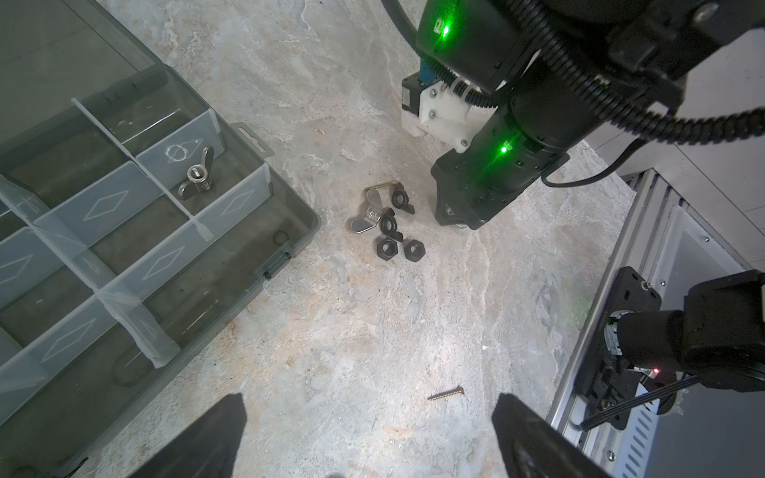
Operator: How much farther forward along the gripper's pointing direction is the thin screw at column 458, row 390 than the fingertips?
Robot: 5.1 in ahead.
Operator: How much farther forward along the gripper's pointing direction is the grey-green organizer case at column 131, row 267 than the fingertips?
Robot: 4.1 in ahead.
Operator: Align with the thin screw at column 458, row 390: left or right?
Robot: For the thin screw at column 458, row 390, it's right.
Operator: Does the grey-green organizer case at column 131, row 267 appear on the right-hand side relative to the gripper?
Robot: No.
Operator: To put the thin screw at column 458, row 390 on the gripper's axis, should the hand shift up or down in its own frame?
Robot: Go down.
